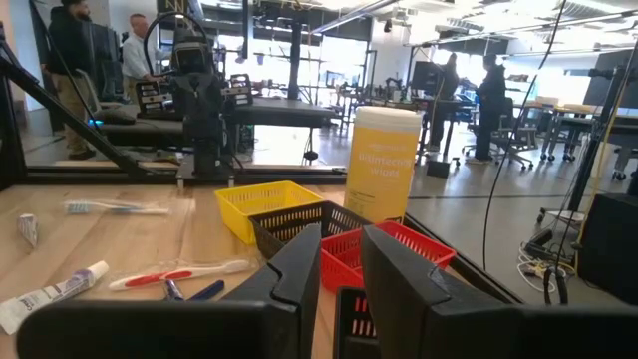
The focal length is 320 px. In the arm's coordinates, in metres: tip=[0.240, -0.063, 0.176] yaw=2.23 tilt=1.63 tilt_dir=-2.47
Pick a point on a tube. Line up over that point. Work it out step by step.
Tube: pixel (16, 308)
Going straight down, the gripper lands: below the image
Gap right in the image ≈ -0.285 m
Gap up in the image ≈ 0.160 m
Image right, in the arm's axes = (cos(yaw), sin(yaw)) = (cos(2.23), sin(2.23)) = (-0.612, 0.790)
Image up, in the arm's axes = (-sin(yaw), cos(yaw)) = (-0.790, -0.612)
Move = gap right × image right + gap up × image up = -0.285 × (-0.612, 0.790) + 0.160 × (-0.790, -0.612) = (0.048, -0.323) m
New position = tip + move = (0.240, -0.063) + (0.048, -0.323) = (0.288, -0.386) m
Length of the move = √(0.048² + (-0.323)²) = 0.327 m
Lined up before moving (within 0.02 m)? 0.327 ≥ 0.02, so no
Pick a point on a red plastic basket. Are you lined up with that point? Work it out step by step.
Red plastic basket: pixel (342, 274)
Going straight down, the gripper lands: below the image
Gap right in the image ≈ 0.032 m
Gap up in the image ≈ 0.219 m
Image right, in the arm's axes = (cos(yaw), sin(yaw)) = (cos(2.23), sin(2.23)) = (-0.612, 0.790)
Image up, in the arm's axes = (-sin(yaw), cos(yaw)) = (-0.790, -0.612)
Move = gap right × image right + gap up × image up = 0.032 × (-0.612, 0.790) + 0.219 × (-0.790, -0.612) = (-0.193, -0.109) m
New position = tip + move = (0.240, -0.063) + (-0.193, -0.109) = (0.047, -0.172) m
Length of the move = √((-0.193)² + (-0.109)²) = 0.222 m
Lined up (within 0.02 m)? 0.222 ≥ 0.02, so no
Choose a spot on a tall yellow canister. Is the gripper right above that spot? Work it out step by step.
Tall yellow canister: pixel (386, 126)
Going straight down, the gripper lands: below the image
Gap right in the image ≈ 0.093 m
Gap up in the image ≈ 0.391 m
Image right, in the arm's axes = (cos(yaw), sin(yaw)) = (cos(2.23), sin(2.23)) = (-0.612, 0.790)
Image up, in the arm's axes = (-sin(yaw), cos(yaw)) = (-0.790, -0.612)
Move = gap right × image right + gap up × image up = 0.093 × (-0.612, 0.790) + 0.391 × (-0.790, -0.612) = (-0.366, -0.166) m
New position = tip + move = (0.240, -0.063) + (-0.366, -0.166) = (-0.126, -0.229) m
Length of the move = √((-0.366)² + (-0.166)²) = 0.402 m
Lined up (within 0.02 m)? 0.402 ≥ 0.02, so no
